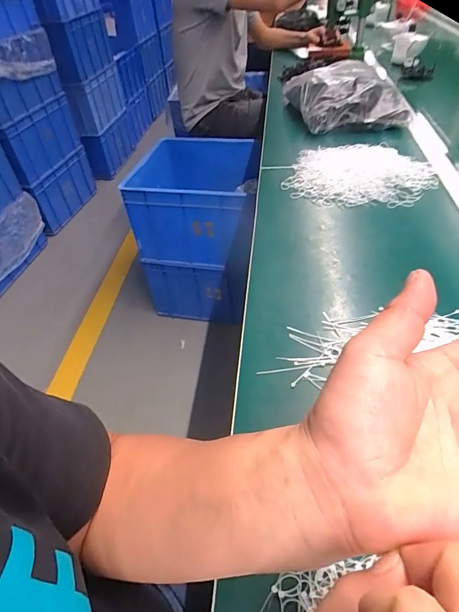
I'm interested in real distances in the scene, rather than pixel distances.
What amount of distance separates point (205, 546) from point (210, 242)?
3.612 ft

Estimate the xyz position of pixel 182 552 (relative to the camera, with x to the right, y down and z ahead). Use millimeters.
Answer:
(-27, 143, 216)

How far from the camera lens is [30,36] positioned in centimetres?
171.7

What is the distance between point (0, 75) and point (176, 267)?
1.174 metres

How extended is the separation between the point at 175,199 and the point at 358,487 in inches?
43.24

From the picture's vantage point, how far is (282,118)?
3.619 feet

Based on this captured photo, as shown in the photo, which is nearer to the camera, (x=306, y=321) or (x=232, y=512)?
(x=232, y=512)

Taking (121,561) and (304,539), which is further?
(121,561)

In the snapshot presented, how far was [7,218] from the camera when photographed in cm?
170.1

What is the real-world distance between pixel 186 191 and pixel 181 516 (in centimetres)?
102.6

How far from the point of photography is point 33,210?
6.151ft

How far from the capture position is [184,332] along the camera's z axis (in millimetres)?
1539

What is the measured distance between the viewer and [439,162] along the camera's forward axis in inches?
37.87

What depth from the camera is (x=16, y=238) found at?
67.80 inches

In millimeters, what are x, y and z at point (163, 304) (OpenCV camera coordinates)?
(-273, -7, 1542)

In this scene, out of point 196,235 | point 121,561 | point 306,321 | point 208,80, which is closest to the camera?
point 121,561

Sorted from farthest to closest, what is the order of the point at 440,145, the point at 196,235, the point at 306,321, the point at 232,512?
the point at 196,235
the point at 440,145
the point at 306,321
the point at 232,512

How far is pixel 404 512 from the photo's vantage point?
15.7cm

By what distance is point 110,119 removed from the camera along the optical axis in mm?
2545

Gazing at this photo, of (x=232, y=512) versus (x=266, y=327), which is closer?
(x=232, y=512)

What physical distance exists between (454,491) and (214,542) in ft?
0.402

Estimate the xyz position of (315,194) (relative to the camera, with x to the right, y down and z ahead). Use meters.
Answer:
(0.164, -0.213, 0.708)

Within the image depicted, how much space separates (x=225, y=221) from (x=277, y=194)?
44.3 cm
